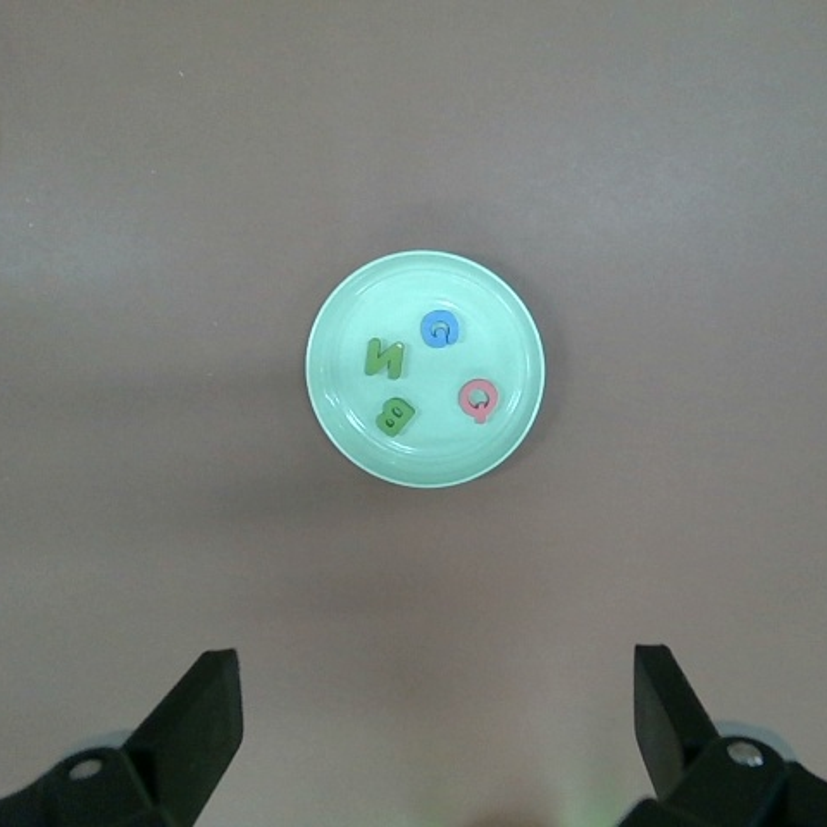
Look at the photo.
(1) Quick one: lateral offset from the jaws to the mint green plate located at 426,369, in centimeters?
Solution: 3.2 centimetres left
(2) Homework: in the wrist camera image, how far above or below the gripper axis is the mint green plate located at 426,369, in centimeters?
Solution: 5.2 centimetres up
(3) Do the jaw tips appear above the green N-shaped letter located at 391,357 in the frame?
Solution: no
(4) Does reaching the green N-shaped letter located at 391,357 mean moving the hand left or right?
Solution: left
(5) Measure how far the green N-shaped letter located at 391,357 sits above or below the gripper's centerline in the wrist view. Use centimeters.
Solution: 6.2 centimetres up
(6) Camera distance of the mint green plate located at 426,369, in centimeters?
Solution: approximately 57.5 centimetres
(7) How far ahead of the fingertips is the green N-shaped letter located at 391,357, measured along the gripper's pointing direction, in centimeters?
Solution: approximately 41.8 centimetres
